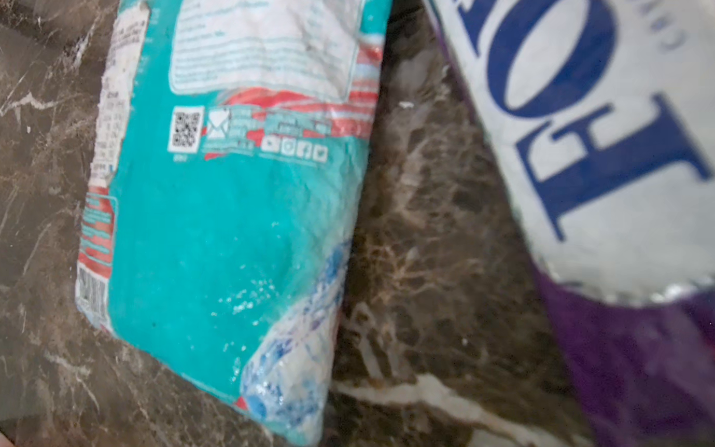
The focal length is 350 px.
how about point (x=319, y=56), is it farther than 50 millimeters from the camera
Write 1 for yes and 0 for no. 1
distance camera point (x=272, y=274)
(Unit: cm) 7.8
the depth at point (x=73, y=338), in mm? 160
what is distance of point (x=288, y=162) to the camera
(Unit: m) 0.082
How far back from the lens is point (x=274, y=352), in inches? 3.0
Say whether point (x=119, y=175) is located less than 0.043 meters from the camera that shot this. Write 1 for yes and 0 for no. 0
